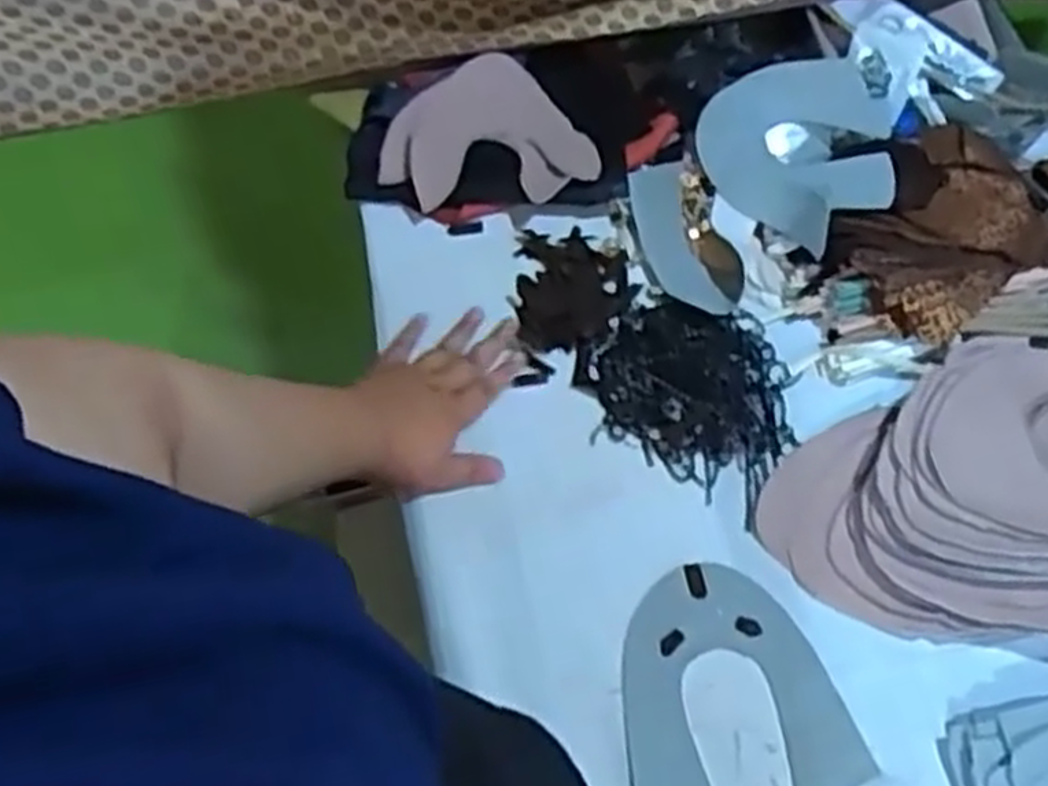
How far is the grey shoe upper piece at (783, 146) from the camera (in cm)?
93.7
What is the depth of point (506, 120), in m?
0.92
